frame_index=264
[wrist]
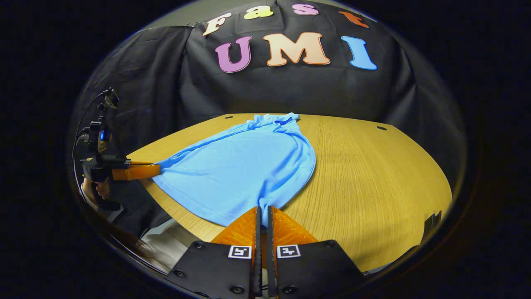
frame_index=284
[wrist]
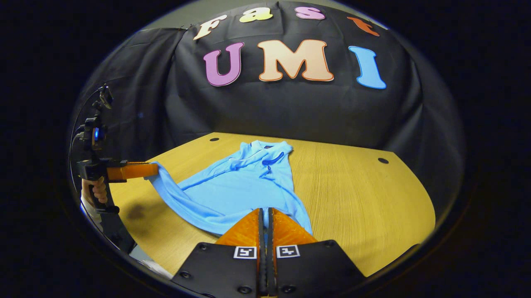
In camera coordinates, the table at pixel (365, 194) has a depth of 0.25 m.
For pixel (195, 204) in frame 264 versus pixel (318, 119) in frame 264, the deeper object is pixel (318, 119) in frame 264.
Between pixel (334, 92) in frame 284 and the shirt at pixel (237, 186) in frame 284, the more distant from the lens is pixel (334, 92) in frame 284.
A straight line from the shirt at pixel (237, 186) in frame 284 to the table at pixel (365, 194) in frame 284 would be 0.34 m long.
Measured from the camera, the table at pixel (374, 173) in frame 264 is 0.19 m away.
